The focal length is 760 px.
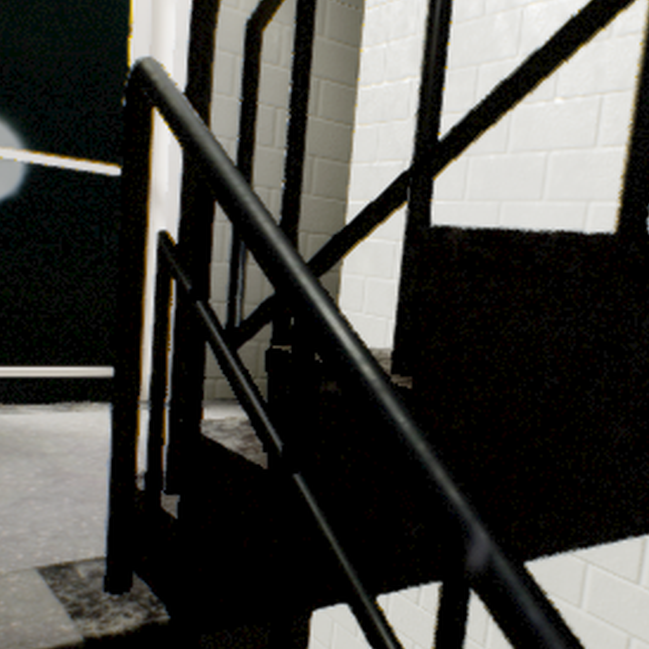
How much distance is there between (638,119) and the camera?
0.64 m

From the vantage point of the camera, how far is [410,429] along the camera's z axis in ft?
2.37

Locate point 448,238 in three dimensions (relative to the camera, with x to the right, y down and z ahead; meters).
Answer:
(0.13, -0.08, 0.77)

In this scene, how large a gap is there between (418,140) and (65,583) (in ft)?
3.55

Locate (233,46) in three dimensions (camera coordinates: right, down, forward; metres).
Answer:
(-0.34, -1.10, 3.23)

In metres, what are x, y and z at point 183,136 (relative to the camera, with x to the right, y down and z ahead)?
(-0.19, -0.26, 1.16)

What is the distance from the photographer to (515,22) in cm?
274

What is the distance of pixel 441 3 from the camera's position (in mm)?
872

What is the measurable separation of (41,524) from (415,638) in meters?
1.89

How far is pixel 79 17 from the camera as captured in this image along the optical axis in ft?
10.2

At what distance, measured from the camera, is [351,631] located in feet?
11.4

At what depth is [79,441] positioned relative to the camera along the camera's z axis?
2490mm

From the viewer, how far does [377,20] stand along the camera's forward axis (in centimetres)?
345

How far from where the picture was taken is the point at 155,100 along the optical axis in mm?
1250
